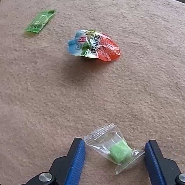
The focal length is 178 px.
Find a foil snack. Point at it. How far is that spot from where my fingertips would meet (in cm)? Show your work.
Where the fingertips would meet: pixel (114, 147), depth ~ 12.9 cm
Foil snack: pixel (93, 45), depth ~ 15.1 cm
Ahead = object depth - fingertip depth = 15.1 - 12.9 = 2.2 cm
Right of the fingertips ~ -1.8 cm
Down from the fingertips ~ -8.3 cm
Distance = sqrt(ahead**2 + right**2 + down**2) = sqrt(2.2**2 + (-1.8)**2 + (-8.3)**2) = 8.8 cm
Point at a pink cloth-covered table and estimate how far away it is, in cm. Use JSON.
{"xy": [170, 89], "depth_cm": 14.7}
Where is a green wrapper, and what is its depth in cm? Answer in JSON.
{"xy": [40, 20], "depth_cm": 19.6}
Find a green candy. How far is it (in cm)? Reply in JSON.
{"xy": [116, 151], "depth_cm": 11.8}
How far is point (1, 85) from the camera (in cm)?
15.3
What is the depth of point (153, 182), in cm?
8.9
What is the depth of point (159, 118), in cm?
13.4
